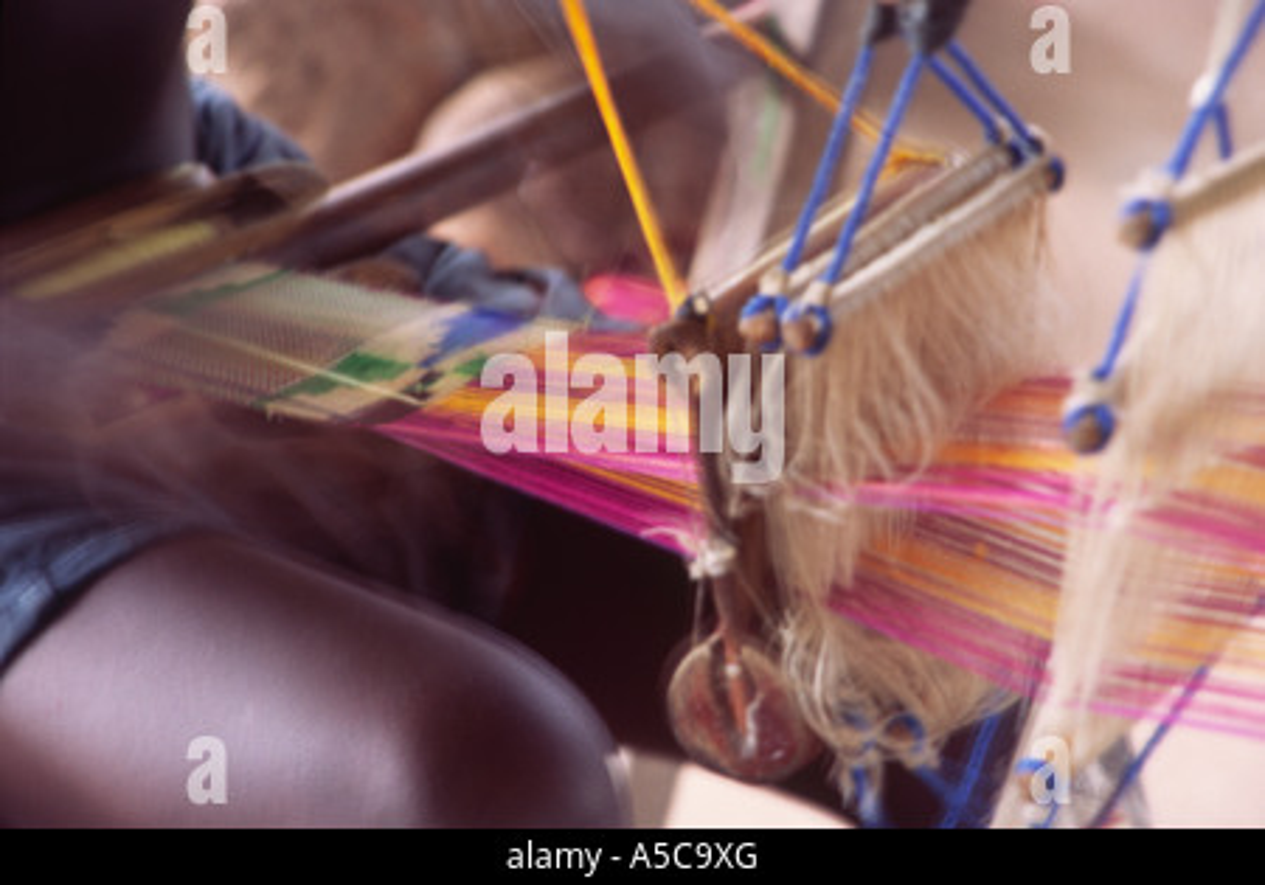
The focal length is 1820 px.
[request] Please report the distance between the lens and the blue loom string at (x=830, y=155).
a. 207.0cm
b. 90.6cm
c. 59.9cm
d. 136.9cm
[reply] b
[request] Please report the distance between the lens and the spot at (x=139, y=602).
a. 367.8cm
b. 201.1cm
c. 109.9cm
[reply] c
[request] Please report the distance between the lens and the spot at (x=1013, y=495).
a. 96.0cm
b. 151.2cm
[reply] a
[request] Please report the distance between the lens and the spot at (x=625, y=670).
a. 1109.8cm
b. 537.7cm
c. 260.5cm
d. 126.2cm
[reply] d
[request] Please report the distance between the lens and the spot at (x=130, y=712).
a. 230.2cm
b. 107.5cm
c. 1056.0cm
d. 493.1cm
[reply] b
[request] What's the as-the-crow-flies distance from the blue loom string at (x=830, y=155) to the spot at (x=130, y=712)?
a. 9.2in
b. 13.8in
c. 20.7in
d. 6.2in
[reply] c
